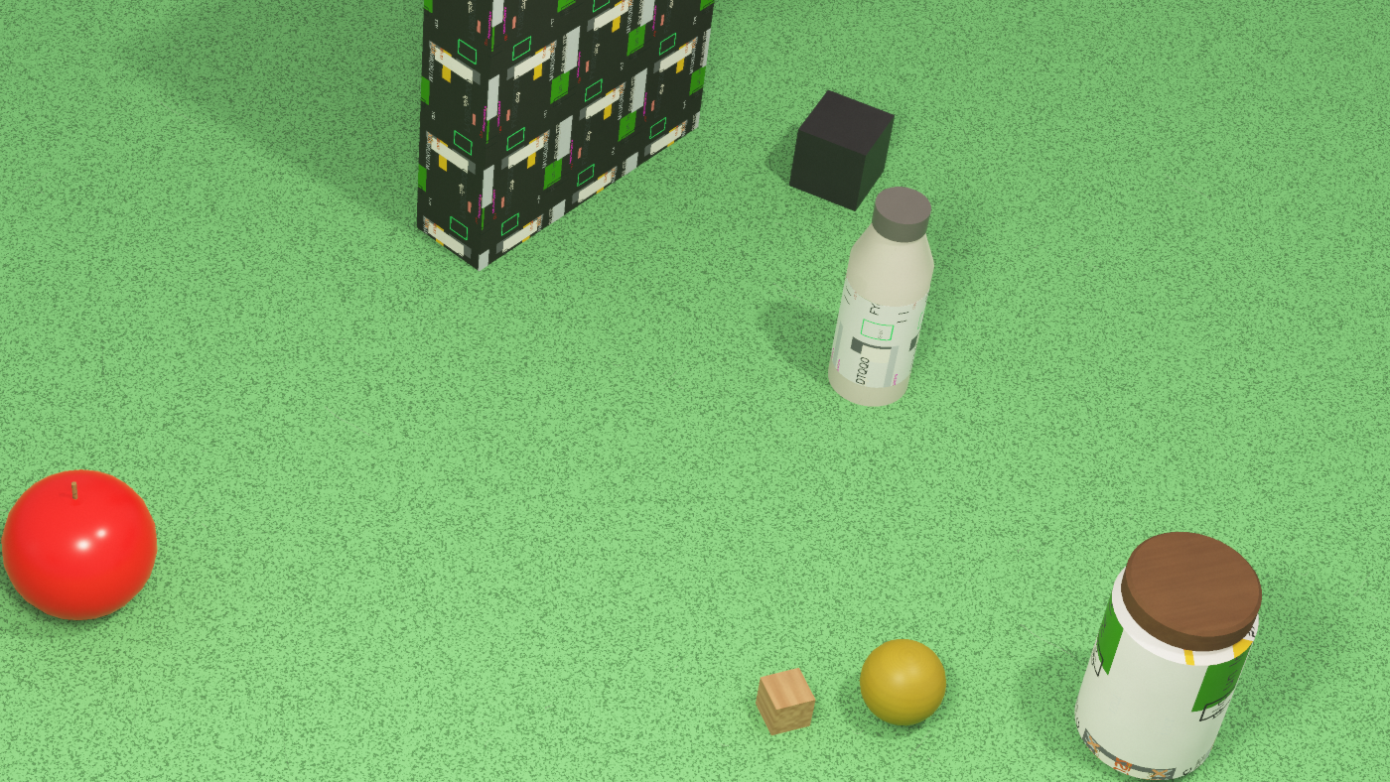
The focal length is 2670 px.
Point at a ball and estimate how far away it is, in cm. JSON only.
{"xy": [903, 682], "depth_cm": 130.1}
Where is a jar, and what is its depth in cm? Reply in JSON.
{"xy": [1169, 655], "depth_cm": 125.1}
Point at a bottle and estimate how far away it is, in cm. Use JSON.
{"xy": [884, 301], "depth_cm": 142.9}
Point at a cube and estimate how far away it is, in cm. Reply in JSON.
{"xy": [841, 150], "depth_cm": 157.5}
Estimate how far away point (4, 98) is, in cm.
159.6
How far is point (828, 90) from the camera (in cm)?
160.8
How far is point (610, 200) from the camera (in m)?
1.585
